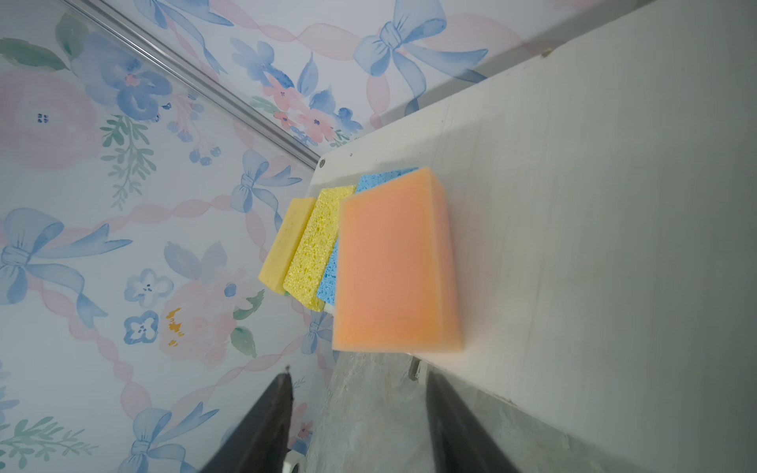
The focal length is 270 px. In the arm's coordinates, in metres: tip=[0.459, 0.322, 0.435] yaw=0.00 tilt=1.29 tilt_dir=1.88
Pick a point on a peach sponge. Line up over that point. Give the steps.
Peach sponge: pixel (392, 262)
Spot straight below the gripper: (460, 410)
Offset right in the image ~ -0.006 m
Offset up in the image ~ 0.070 m
Image right, in the arm's axes = (cos(yaw), sin(yaw)) = (cos(0.00), sin(0.00)) = (1.000, 0.000)
Image up, in the arm's axes = (-sin(yaw), cos(yaw)) = (0.000, 1.000)
Move = offset right * image right + offset up * image up = -0.006 * (1.000, 0.000) + 0.070 * (0.000, 1.000) = (-0.006, 0.070) m
Goal = tip + move = (0.459, 0.322) + (-0.006, 0.070) = (0.453, 0.392) m
Distance to move = sqrt((-0.006)**2 + 0.070**2) = 0.070 m
Lined up to begin with (within 0.02 m)? 0.070 >= 0.02, so no
